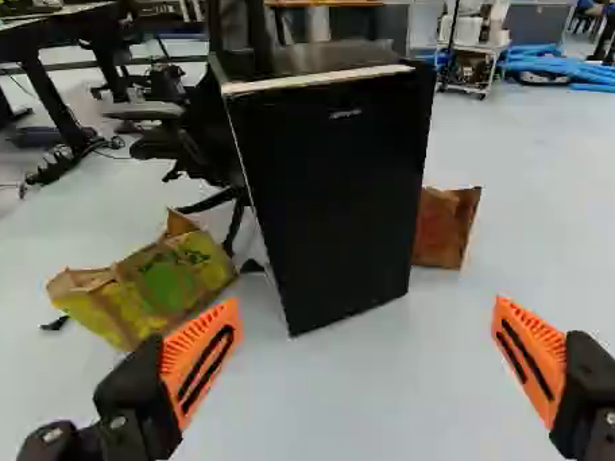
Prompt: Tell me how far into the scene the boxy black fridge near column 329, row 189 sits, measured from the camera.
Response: In camera coordinates, the boxy black fridge near column 329, row 189 has a depth of 79.1 cm.

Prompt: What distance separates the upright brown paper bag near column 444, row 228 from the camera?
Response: Seen from the camera, the upright brown paper bag near column 444, row 228 lies at a depth of 119.1 cm.

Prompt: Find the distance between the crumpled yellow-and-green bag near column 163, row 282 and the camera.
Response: From the viewpoint of this photo, the crumpled yellow-and-green bag near column 163, row 282 is 118.8 cm away.

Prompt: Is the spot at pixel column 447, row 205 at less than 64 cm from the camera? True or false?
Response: False.

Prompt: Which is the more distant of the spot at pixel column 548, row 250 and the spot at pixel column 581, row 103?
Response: Between the spot at pixel column 548, row 250 and the spot at pixel column 581, row 103, the more distant from the lens is the spot at pixel column 581, row 103.

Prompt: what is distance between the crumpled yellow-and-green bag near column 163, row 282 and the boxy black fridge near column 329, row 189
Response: In the real scene, the crumpled yellow-and-green bag near column 163, row 282 and the boxy black fridge near column 329, row 189 are separated by 72.2 cm, point to point.

